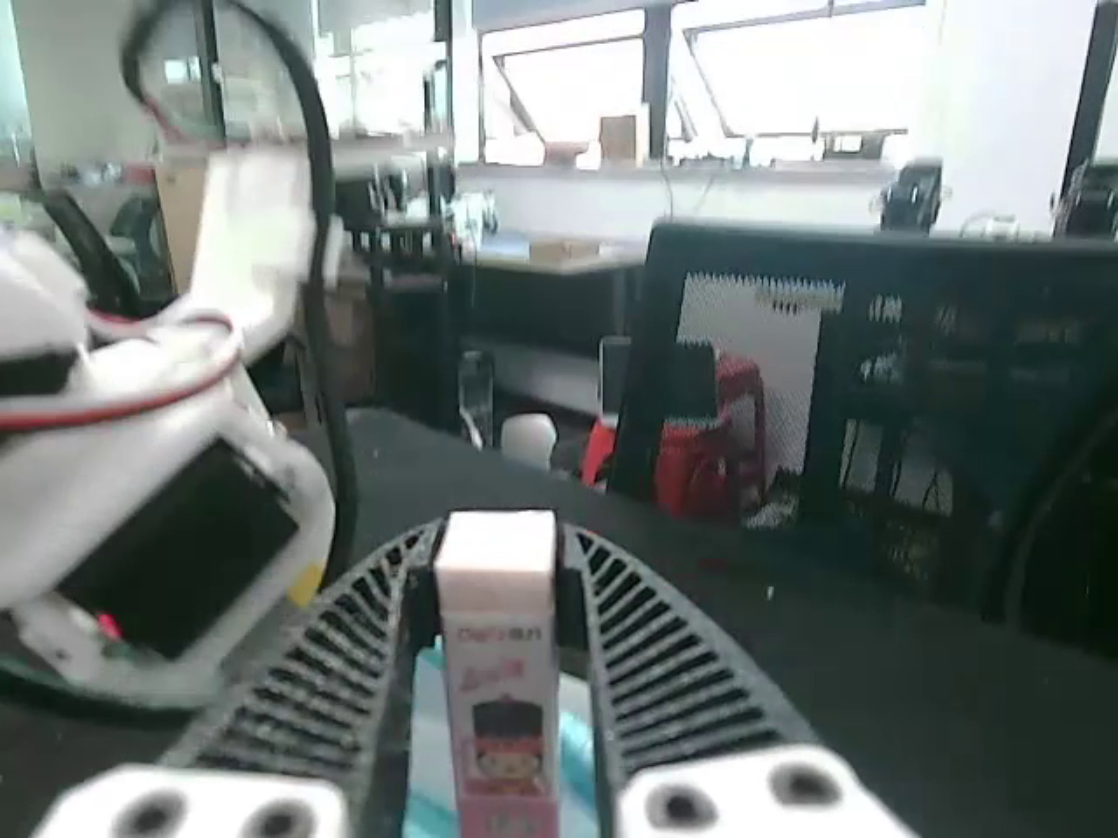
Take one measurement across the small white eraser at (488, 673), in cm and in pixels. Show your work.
Real size ≈ 1.7 cm
Edge pixels: (444, 673), (558, 673)
Size in pixels = 558 - 444 = 114 px
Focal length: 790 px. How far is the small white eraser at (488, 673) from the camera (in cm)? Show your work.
Depth = focal length × real size / size in pixels = 790 × 1.7 / 114 = 11.8 cm
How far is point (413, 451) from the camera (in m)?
0.611
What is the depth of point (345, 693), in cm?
8.8
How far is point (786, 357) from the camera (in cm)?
56.0
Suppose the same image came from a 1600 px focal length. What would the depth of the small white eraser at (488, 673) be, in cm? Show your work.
Depth = focal length × real size / size in pixels = 1600 × 1.7 / 114 = 23.9 cm
